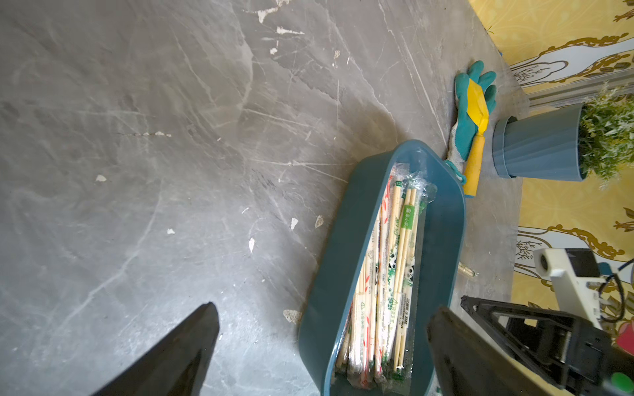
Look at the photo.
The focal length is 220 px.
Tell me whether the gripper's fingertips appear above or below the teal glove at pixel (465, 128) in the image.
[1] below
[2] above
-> 1
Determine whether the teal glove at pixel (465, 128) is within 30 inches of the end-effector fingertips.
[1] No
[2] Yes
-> 2
